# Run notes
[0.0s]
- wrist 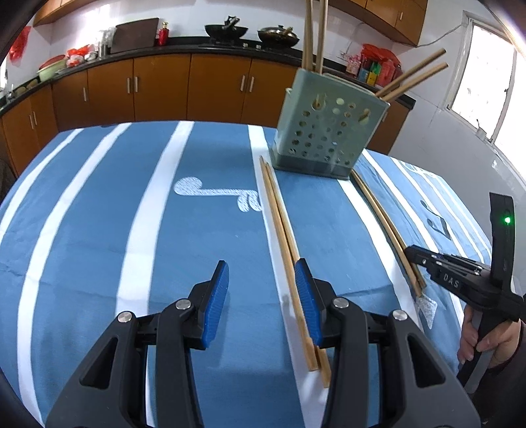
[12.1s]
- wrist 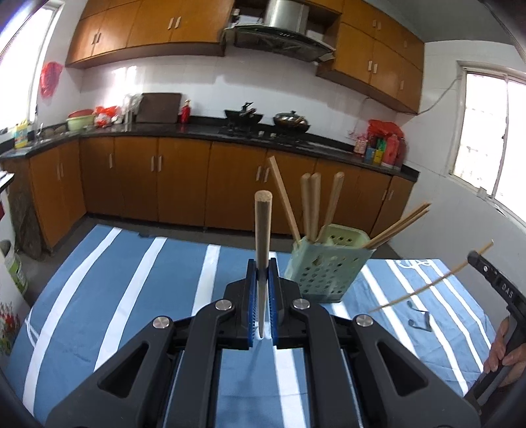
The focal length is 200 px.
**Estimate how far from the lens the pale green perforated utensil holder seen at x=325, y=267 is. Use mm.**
316 millimetres

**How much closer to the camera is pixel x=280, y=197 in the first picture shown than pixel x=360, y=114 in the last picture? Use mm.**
1567 millimetres

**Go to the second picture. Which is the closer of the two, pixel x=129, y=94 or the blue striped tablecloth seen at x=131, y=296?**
the blue striped tablecloth seen at x=131, y=296

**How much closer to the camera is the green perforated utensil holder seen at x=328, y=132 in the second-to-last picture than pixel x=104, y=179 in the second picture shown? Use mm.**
979 millimetres

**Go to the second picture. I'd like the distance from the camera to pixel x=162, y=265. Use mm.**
365 millimetres

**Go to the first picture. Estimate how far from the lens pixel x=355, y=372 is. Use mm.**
42 millimetres

